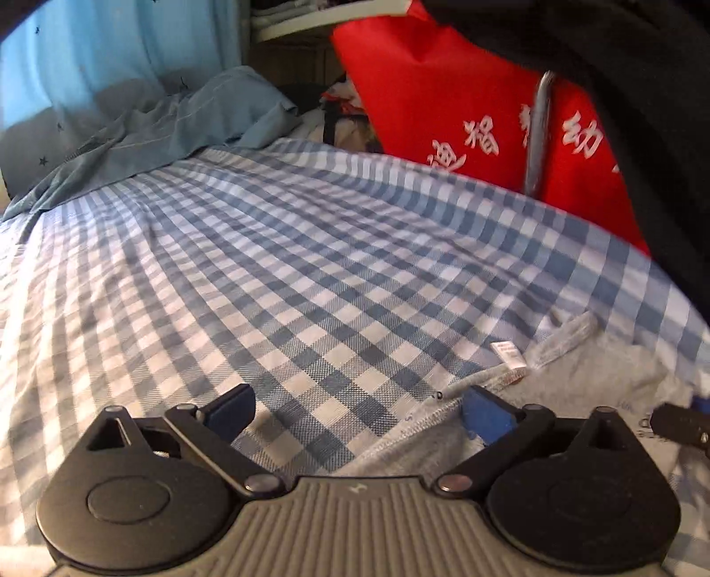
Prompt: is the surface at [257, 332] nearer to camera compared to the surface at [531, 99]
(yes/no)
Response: yes

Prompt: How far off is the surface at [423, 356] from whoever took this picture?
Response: 16.9 cm

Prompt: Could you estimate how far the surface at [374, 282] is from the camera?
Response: 22.4 cm

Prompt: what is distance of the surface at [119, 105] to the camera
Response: 74.2 cm

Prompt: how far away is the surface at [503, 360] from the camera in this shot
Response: 16.4 cm

